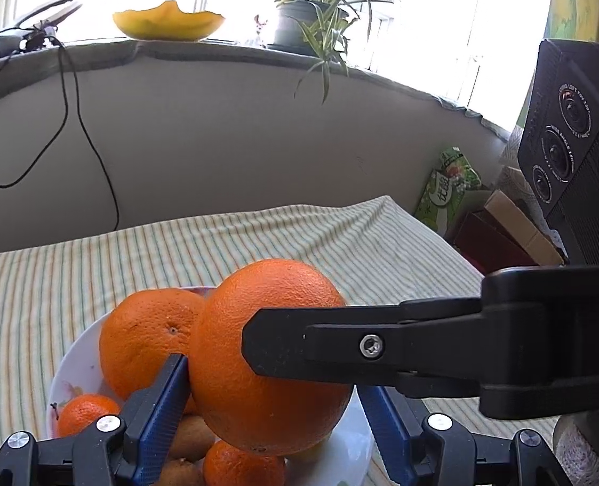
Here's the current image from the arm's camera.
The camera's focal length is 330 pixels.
Which lies at the greater depth: the pot plant at 318,10 or the spot at pixel 56,251?
Answer: In this photo, of the pot plant at 318,10 and the spot at pixel 56,251, the more distant one is the pot plant at 318,10.
Need depth of the yellow bowl at 169,23 from the camera.
Answer: In camera coordinates, the yellow bowl at 169,23 has a depth of 36.0 cm.
how far is the yellow bowl at 169,23 from the pot plant at 318,10 in real life
Answer: Between the pot plant at 318,10 and the yellow bowl at 169,23, the distance is 21.6 cm.
Does the camera see the big orange at 263,407 at a greater distance than the spot at pixel 119,146? Answer yes or no.
Answer: No.
Looking at this photo, what's the depth of the spot at pixel 518,259?
Answer: The range from the camera to the spot at pixel 518,259 is 67.9 cm.
How far is the spot at pixel 71,409 from me, looking through this camera?
Answer: The camera depth at the spot at pixel 71,409 is 10.1 cm.
